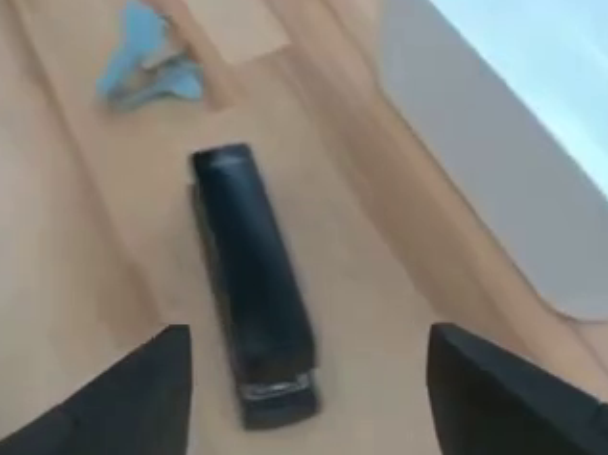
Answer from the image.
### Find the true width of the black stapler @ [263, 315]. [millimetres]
about 30 millimetres

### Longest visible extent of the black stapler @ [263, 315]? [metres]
about 0.120 metres

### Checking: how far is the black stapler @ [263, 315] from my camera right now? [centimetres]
about 21.6 centimetres

